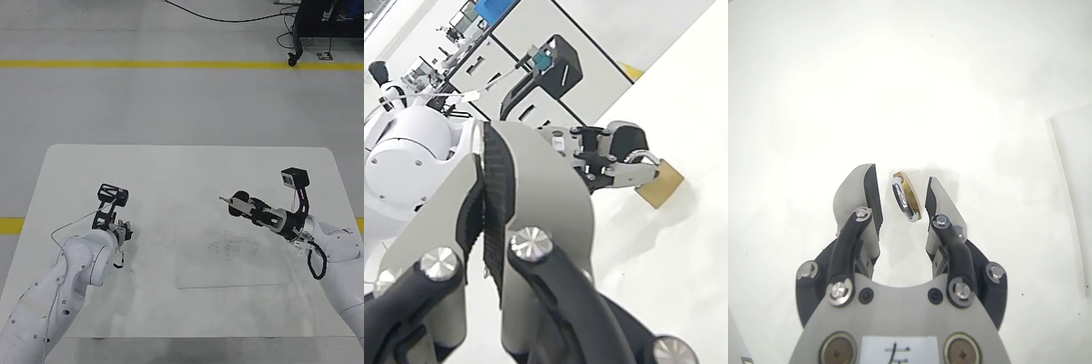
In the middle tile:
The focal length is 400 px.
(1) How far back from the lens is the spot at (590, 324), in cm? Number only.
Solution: 9
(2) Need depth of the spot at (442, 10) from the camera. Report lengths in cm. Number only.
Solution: 648
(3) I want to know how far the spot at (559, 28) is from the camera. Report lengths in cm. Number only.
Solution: 224
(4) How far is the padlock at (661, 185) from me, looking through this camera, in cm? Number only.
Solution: 45
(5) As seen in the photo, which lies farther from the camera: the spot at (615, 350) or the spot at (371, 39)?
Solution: spot at (371, 39)
